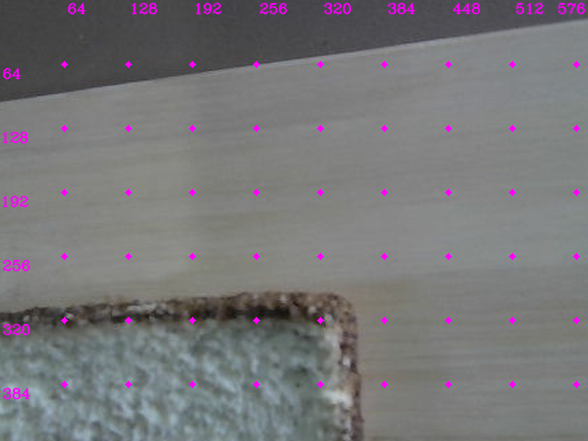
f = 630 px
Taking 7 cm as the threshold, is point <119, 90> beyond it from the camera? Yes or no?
Yes

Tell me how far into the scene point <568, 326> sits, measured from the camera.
Around 14.4 cm

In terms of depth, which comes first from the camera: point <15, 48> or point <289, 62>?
Point <289, 62>

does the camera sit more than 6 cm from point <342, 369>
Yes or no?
Yes

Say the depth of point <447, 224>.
Around 15.0 cm

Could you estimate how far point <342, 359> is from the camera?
Around 13.7 cm

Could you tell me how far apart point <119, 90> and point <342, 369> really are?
Around 9.2 cm

